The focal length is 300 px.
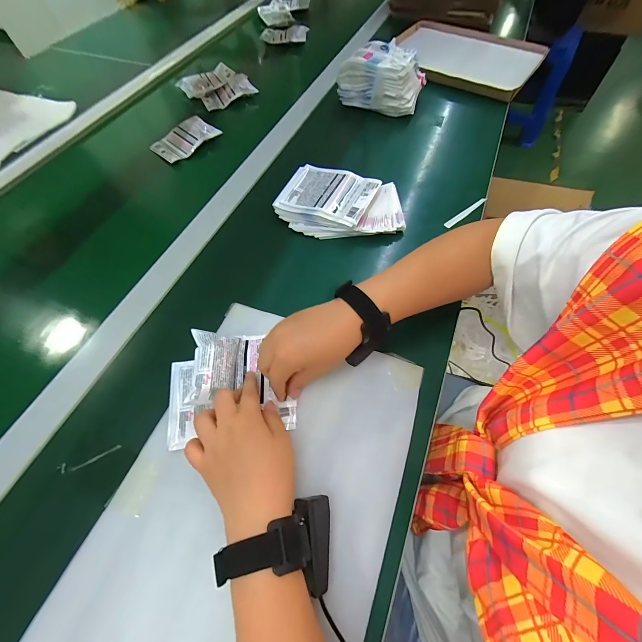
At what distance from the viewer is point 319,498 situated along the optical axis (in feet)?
0.946

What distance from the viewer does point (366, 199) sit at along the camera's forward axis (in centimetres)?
47.1

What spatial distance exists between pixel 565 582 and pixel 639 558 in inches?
1.48

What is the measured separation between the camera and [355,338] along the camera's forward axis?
12.39 inches

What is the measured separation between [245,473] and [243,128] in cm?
80.1

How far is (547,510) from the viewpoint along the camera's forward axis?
198 mm

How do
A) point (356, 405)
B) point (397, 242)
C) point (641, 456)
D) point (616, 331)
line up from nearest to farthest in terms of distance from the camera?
1. point (641, 456)
2. point (616, 331)
3. point (356, 405)
4. point (397, 242)

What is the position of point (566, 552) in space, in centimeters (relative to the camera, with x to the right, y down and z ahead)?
(13.8, 13.0, 16.8)

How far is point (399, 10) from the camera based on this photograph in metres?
0.884

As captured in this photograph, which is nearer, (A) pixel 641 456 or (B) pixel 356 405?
(A) pixel 641 456

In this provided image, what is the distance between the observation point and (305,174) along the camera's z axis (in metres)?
0.518

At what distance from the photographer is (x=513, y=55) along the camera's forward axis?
1.002 meters

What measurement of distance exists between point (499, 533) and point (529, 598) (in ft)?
0.113

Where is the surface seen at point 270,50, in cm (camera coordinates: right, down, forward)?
(-15.0, -80.8, 89.4)

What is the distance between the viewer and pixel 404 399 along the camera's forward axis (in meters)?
0.361

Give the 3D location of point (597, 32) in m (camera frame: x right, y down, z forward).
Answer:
(1.462, -1.526, 1.585)

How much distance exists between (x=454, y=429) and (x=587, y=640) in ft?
0.622

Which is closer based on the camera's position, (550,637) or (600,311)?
(550,637)

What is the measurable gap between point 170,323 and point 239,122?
1.714ft

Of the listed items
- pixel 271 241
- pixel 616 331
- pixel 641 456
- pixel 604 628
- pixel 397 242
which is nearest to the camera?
pixel 604 628

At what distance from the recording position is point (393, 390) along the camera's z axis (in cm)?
36.3

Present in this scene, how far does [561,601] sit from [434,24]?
1.180m

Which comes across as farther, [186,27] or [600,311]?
[186,27]
